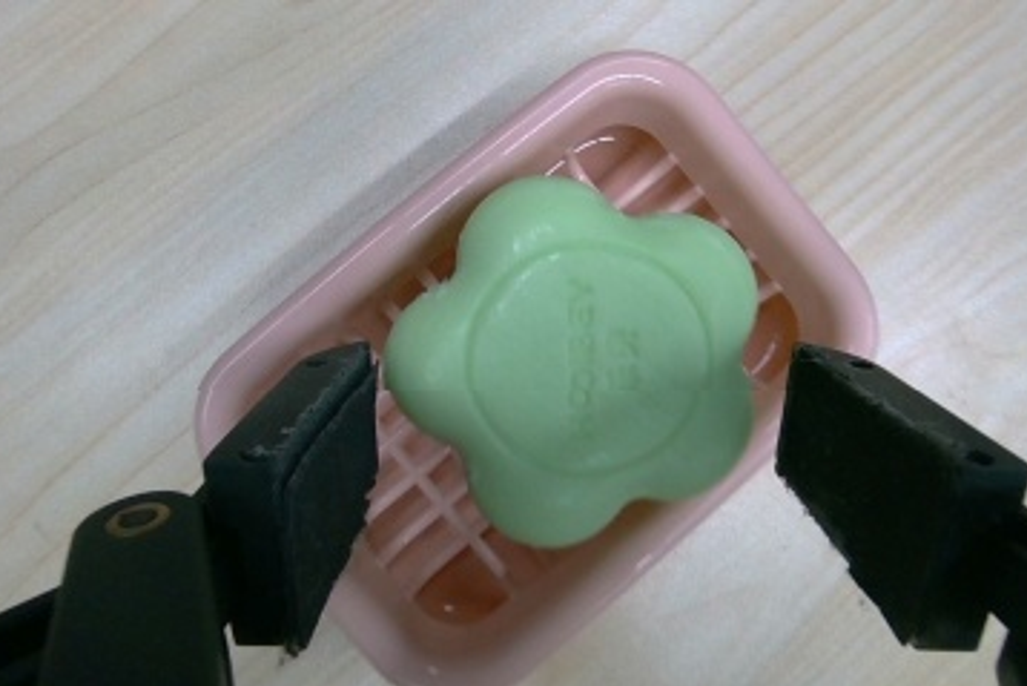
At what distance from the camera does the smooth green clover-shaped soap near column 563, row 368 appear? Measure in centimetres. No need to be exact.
around 10cm

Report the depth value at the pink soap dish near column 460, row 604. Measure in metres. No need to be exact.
around 0.13m

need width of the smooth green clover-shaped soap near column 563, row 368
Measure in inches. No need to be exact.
around 2in

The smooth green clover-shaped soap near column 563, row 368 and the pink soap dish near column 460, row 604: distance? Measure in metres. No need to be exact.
around 0.06m

